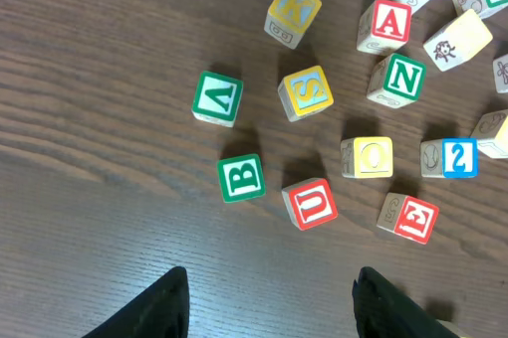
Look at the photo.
### After a horizontal flip of the picture, which one should I tell a viewer is the leftmost, the yellow block seen at (305, 83) or the wooden cube seen at (462, 38)?
the wooden cube

### To make more packing room between the gripper and the wooden cube seen at (462, 38), which direction should the wooden cube seen at (462, 38) be pushed, as seen from the camera, left or right?
right

